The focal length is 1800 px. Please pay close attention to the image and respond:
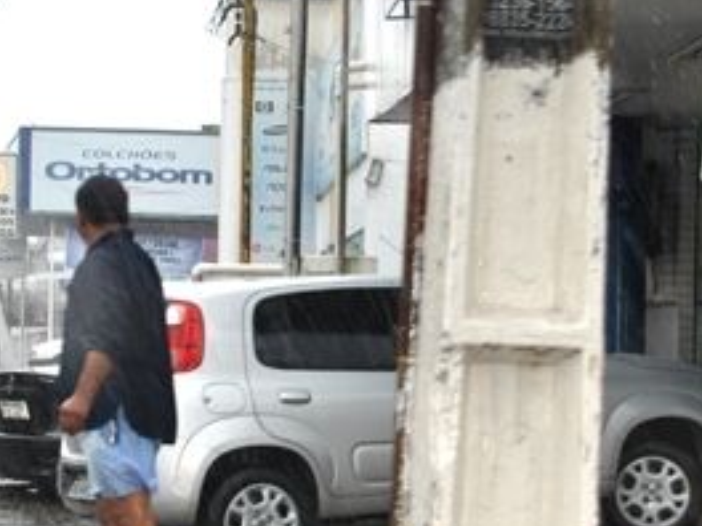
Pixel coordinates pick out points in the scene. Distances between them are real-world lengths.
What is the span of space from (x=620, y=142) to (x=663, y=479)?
767cm

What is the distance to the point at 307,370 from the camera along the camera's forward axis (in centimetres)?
946

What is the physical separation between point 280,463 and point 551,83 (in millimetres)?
4403

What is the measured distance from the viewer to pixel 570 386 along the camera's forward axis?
5356 millimetres

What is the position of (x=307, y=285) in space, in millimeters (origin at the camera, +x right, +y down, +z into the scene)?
(-231, 121, 9617)

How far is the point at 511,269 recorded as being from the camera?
5329mm

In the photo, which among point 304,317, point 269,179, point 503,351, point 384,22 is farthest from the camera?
point 269,179

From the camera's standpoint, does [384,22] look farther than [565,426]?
Yes

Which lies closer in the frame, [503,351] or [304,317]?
[503,351]

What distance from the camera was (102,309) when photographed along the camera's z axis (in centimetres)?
711

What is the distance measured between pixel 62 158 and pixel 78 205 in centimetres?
4024

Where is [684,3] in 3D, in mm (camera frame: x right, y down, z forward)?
(2213, -1718, 11924)

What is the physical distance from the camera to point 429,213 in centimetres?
540

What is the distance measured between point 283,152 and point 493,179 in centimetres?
2580

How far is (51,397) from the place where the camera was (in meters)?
11.7

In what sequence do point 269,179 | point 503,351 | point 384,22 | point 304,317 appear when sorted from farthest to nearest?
point 269,179 → point 384,22 → point 304,317 → point 503,351

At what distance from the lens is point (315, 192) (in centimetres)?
3342

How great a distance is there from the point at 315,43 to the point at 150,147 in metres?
9.13

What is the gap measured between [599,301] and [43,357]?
7102 mm

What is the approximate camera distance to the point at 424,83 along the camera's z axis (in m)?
5.53

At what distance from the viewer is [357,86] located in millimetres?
26469

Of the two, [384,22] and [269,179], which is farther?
[269,179]

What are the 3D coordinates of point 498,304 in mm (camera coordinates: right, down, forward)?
(437, 122, 5315)
